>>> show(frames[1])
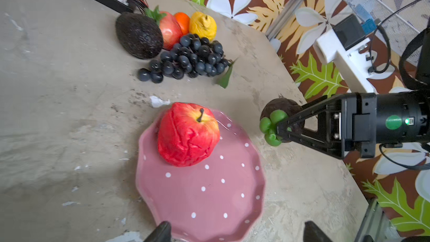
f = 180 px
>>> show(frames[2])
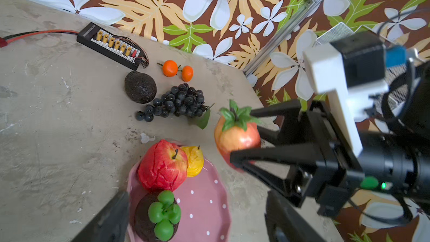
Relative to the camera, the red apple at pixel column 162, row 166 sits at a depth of 256 mm.
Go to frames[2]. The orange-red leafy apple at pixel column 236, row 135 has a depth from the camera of 189 mm.
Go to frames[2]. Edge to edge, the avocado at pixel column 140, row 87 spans 65 mm.
